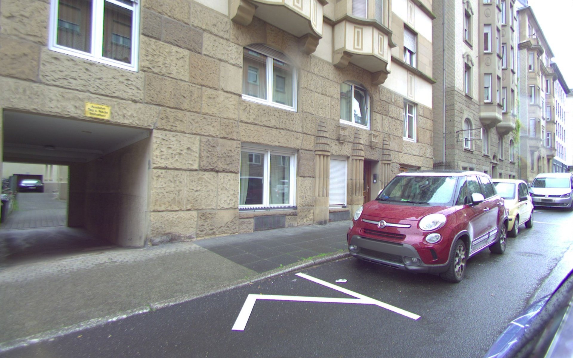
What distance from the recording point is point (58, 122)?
5757 millimetres

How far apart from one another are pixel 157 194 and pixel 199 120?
1.78 meters

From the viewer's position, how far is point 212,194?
6.79 m

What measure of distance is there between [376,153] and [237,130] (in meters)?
6.20

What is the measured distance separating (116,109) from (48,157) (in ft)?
30.8

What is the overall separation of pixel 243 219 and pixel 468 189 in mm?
4819

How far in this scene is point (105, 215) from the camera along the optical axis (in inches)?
368

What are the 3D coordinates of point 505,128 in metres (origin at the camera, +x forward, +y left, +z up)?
(22.18, -16.69, 3.38)

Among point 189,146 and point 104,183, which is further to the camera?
point 104,183

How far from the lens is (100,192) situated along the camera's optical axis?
10.2 m

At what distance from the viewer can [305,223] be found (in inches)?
342

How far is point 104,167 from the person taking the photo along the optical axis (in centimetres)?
979

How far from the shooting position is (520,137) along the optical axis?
86.9 feet

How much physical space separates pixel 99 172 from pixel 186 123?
599cm

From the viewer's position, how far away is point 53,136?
7.49m

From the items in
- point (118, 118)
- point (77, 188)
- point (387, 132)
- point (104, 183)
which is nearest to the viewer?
point (118, 118)

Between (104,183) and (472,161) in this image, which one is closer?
(104,183)

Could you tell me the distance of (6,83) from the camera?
4536mm

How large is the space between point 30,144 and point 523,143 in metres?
38.0

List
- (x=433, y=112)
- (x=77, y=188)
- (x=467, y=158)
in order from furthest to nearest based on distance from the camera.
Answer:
(x=467, y=158)
(x=433, y=112)
(x=77, y=188)

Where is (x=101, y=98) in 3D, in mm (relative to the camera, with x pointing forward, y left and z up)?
(5363, 3276, 1351)

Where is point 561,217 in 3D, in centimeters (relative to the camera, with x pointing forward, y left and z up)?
(1147, -1079, -154)
